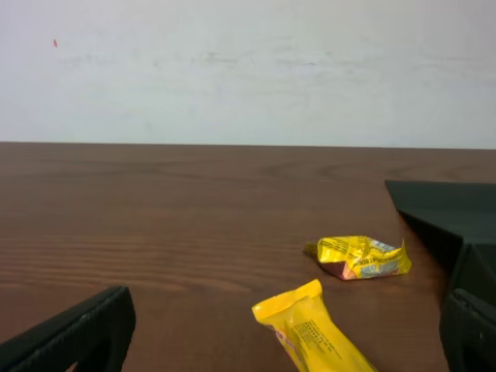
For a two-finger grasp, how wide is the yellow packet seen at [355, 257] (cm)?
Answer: 4.3 centimetres
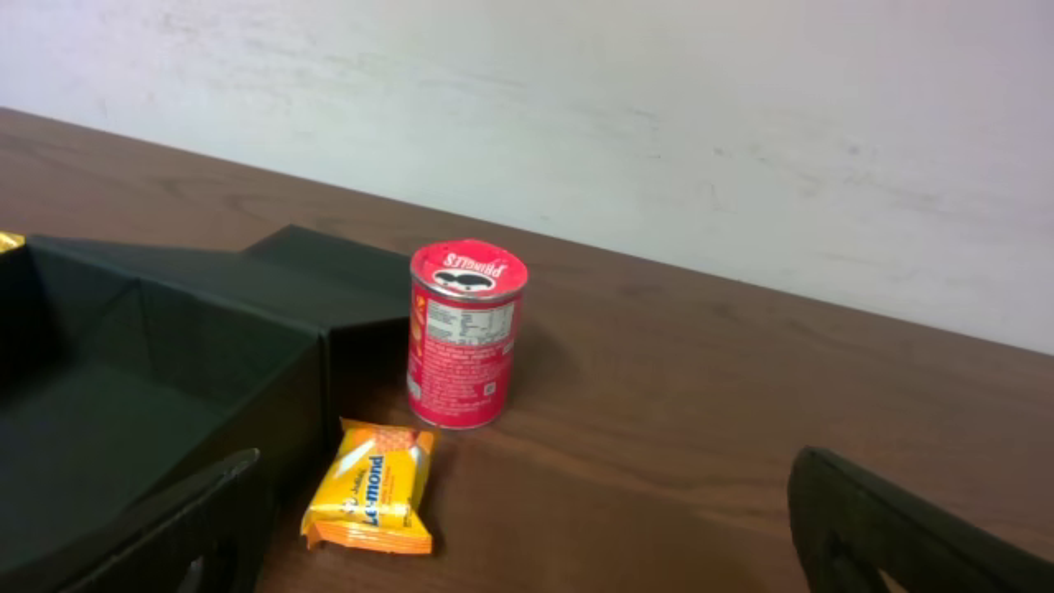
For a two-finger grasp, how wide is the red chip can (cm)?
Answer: 6.1 centimetres
